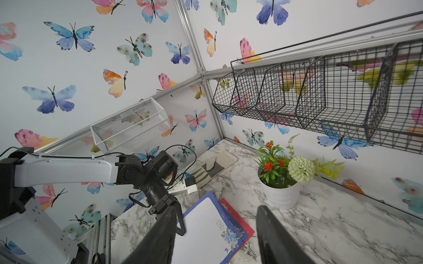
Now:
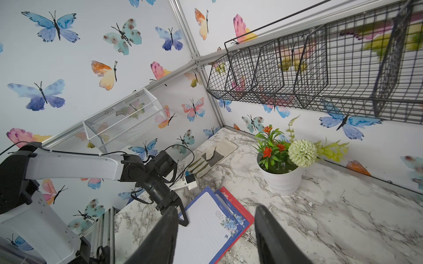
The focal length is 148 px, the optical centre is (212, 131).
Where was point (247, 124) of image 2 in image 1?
[247, 137]
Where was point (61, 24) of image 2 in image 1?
[79, 35]
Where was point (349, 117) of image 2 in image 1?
[344, 138]
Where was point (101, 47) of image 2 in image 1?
[113, 57]
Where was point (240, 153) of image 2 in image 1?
[240, 166]
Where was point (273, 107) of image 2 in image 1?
[274, 124]
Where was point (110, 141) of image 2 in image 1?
[115, 147]
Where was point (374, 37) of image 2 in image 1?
[365, 70]
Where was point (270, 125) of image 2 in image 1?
[271, 141]
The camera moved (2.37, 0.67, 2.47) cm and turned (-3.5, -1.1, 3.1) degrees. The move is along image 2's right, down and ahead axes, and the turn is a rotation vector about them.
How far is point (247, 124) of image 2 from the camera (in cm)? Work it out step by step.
Same point in image 1: (247, 137)
Lens distortion: small
Without the rotation = (247, 137) rotated by (3.5, 1.1, -3.1) degrees = (250, 126)
Disparity in x = 250 - 247 = 3 px, too small to triangulate
Depth ≈ 78.2 cm
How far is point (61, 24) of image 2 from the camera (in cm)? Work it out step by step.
Same point in image 1: (79, 35)
Lens distortion: small, but non-square pixels can throw off triangulation
Depth ≈ 52.7 cm
